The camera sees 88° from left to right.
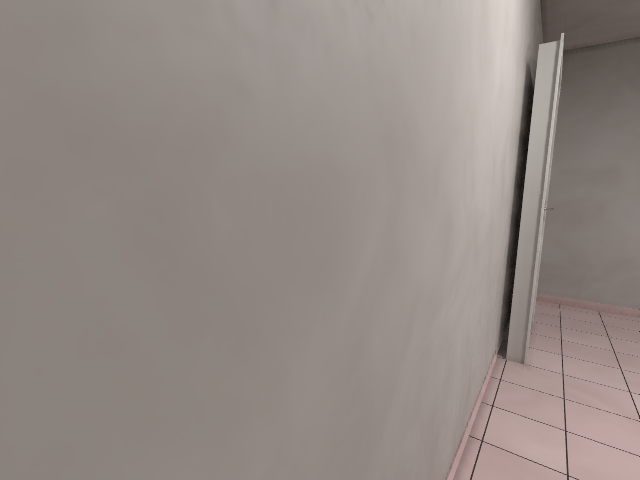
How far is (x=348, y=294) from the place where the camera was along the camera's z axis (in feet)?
1.56

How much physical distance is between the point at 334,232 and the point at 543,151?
217.0 centimetres

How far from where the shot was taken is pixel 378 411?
613 mm

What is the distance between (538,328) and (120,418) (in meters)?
3.35

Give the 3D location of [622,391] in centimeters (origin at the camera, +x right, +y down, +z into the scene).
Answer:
(176.1, 88.2, 192.7)

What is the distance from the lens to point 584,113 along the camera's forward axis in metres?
3.22

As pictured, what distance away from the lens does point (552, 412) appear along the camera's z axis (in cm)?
172.5

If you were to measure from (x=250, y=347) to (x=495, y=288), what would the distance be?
1.93m

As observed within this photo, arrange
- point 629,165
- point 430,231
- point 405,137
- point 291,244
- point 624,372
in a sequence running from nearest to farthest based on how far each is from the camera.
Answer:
point 291,244 < point 405,137 < point 430,231 < point 624,372 < point 629,165

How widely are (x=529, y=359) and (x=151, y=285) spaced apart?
106.26 inches

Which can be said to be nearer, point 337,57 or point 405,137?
point 337,57

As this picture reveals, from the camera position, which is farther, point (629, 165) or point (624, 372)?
point (629, 165)

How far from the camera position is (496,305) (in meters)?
2.03

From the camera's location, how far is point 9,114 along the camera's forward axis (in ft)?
0.55

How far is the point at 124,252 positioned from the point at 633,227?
4214 millimetres

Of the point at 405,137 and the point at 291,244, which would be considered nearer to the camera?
the point at 291,244

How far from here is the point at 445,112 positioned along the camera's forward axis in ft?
2.55

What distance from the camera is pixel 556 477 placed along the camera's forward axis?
132.3 cm

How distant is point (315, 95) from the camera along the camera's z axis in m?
0.37

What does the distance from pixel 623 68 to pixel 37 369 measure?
4411mm

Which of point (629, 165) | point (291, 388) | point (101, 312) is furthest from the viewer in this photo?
point (629, 165)

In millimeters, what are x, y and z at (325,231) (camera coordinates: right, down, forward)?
(7, -11, 411)

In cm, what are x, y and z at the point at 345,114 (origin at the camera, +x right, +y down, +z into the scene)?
(3.3, -16.0, 42.3)
